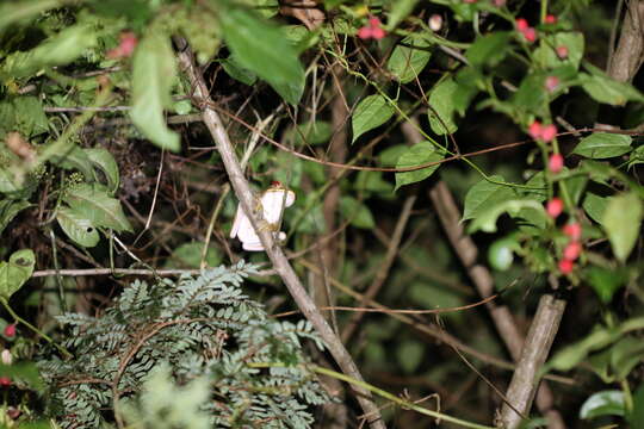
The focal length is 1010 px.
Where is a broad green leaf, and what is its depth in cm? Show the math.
Position in the image: (154, 89)
Edge pixels: (150, 33), (158, 145)
Apparent size = √((158 − 150)² + (145 − 33)²) = 112 px
True size ≈ 7.0 cm
Distance = focal length × true size ÷ apparent size = 1010 × 7.0 ÷ 112 = 63.1 cm
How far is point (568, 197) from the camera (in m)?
0.688
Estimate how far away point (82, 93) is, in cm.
89.5
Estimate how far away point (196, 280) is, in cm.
83.9
